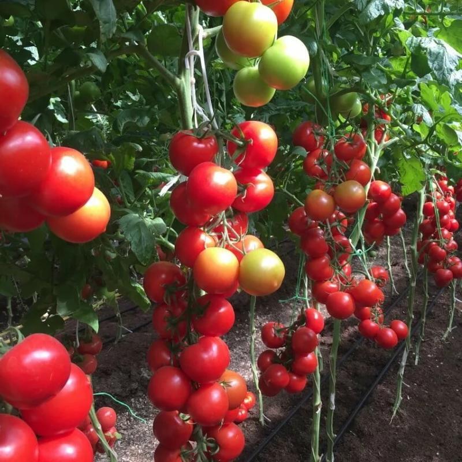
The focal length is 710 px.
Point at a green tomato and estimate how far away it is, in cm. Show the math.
Location: (284, 63)
Endpoints: (269, 86), (300, 40)
Apparent span = sqrt((300 - 269)^2 + (86 - 40)^2) = 55 px
True span ≈ 6.6 cm
Depth = focal length * true span / apparent span = 710 * 6.6 / 55 = 85.2 cm
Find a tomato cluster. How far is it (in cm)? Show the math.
Location: (289, 354)
Endpoints: (268, 395), (311, 308)
Apparent span = sqrt((311 - 268)^2 + (395 - 308)^2) = 97 px
True span ≈ 21.7 cm
Depth = focal length * true span / apparent span = 710 * 21.7 / 97 = 158.8 cm
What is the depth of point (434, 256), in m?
2.31
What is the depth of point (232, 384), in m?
0.95
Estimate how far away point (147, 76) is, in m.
1.43
